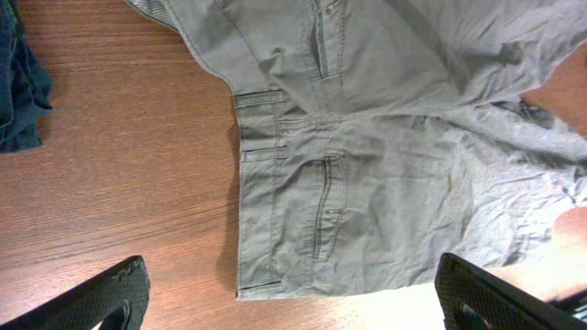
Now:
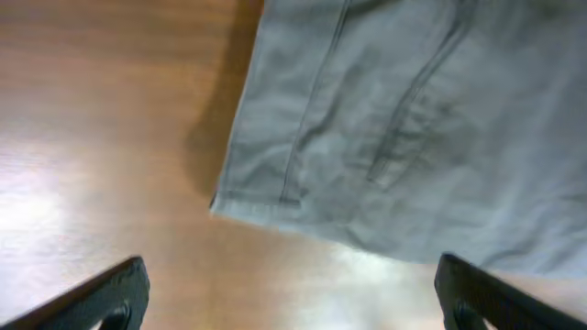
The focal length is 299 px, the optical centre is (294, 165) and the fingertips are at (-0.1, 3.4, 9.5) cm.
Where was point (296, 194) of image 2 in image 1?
[278, 278]
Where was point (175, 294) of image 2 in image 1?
out of view
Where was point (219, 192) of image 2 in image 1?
[239, 289]
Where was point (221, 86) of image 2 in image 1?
[228, 238]
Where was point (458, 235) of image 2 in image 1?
[381, 270]
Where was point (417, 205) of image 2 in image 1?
[347, 262]
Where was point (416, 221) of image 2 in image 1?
[351, 270]
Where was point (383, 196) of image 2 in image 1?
[326, 263]
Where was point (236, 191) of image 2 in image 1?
[247, 285]
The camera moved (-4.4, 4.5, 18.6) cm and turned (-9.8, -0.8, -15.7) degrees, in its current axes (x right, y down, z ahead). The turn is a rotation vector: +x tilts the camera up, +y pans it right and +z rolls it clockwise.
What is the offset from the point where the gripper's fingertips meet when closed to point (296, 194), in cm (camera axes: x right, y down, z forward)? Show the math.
Same point in image 1: (278, 278)
Lens distortion: small
Corrected for the turn = (278, 278) rotated by (9.8, 0.8, 15.7) degrees = (261, 216)
Disparity in x = 261 - 296 = -35 px
Pixels from centre = 261 - 294 = -33 px
Depth = (focal length × move right - pixels from centre × move ahead) / disparity = (299 × (-4.4) - (-33) × 18.6) / (-35) = (-1315.6 - (-613.8)) / (-35) = -701.8 / (-35) = 20.1 cm
Right of the camera = (x - centre x) × depth / focal length = (296 - 294) × 20.1 / 299 = 0.1 cm
Down from the camera = (y - centre y) × depth / focal length = (194 - 165) × 20.1 / 299 = 1.9 cm
Offset = (right, down, depth) - fingertips = (0.1, 1.9, 20.1) - (-0.1, 3.4, 9.5) = (0.2, -1.5, 10.6) cm
Is that point where the fingertips would close? no
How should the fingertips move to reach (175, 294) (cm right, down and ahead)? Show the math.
Same point in image 1: out of view, so can't triangulate
Estimated depth ≈ 22.4 cm
Right of the camera ≈ -9.0 cm
Down from the camera ≈ 9.8 cm
Offset = (right, down, depth) - fingertips = (-9.0, 9.8, 22.4) - (-0.1, 3.4, 9.5) = (-8.9, 6.4, 12.9) cm
Is that point where the fingertips would close? no
